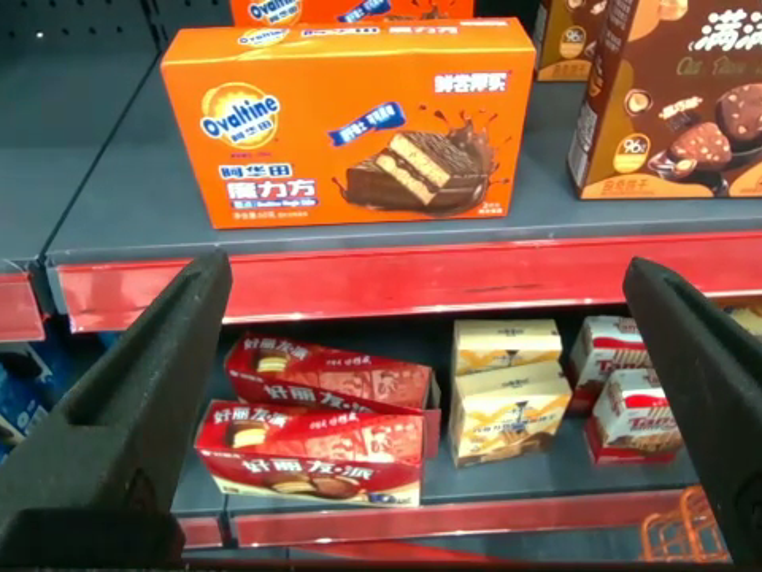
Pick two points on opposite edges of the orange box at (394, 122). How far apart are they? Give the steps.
Real size ≈ 16.8 cm
Endpoints: (180, 129), (523, 118)
Apparent size = √((523 − 180)² + (129 − 118)²) = 343 px
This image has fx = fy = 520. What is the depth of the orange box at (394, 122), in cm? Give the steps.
Depth = focal length × real size / apparent size = 520 × 16.8 / 343 = 25.5 cm
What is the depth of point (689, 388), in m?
0.096
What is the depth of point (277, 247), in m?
0.289
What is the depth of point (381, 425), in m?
0.554
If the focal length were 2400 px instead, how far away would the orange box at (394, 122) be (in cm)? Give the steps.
Depth = focal length × real size / apparent size = 2400 × 16.8 / 343 = 117.6 cm
